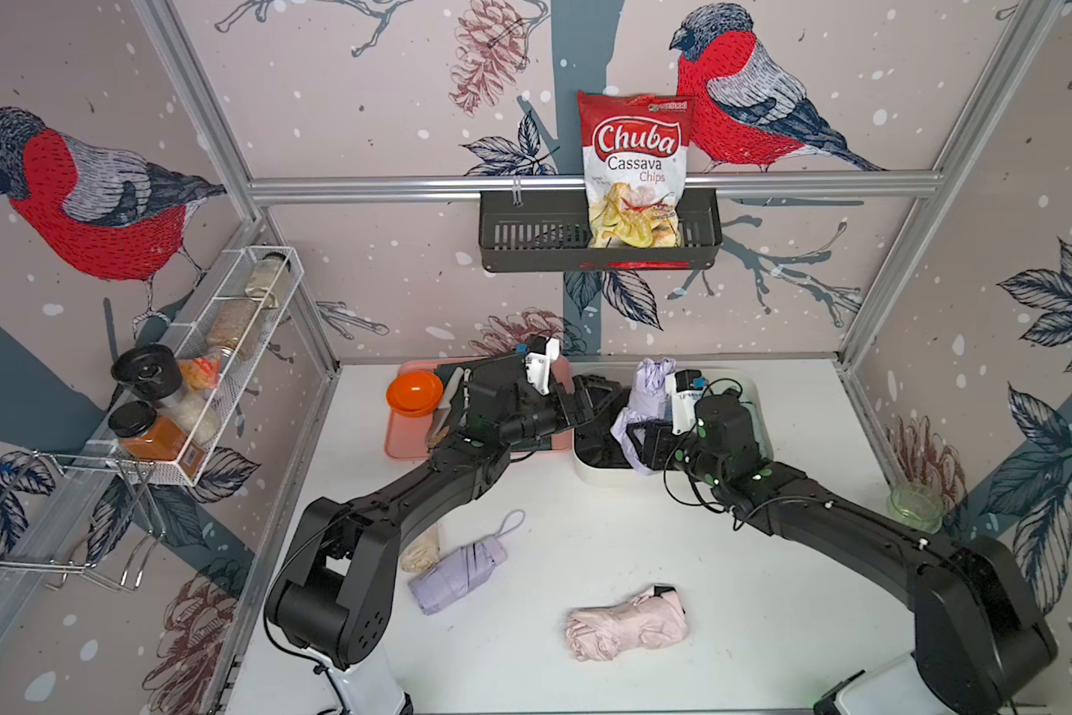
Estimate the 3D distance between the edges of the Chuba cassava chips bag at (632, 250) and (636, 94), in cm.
23.3
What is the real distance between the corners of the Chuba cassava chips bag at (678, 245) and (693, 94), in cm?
22.5
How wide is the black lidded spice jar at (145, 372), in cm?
7.0
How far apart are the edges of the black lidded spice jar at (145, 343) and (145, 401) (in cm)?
7.1
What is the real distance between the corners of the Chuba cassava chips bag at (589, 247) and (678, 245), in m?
0.145
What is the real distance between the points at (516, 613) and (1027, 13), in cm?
113.4
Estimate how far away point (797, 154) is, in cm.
94.4
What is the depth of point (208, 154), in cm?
87.4
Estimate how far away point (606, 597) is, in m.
0.897
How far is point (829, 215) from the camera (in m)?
1.039
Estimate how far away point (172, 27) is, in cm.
75.2
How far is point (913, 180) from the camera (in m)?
0.933
